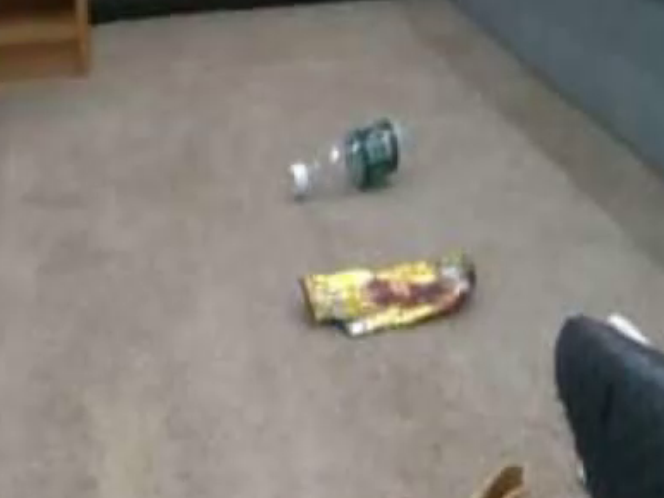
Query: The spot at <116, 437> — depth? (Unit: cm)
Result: around 76.3cm
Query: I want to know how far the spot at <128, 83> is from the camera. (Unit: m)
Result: around 1.567m
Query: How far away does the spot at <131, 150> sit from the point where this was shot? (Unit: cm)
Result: around 131.0cm
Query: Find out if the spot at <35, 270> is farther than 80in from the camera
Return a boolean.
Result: false
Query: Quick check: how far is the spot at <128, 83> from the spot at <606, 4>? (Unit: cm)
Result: around 80.2cm
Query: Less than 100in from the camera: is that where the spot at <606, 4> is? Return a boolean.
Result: true
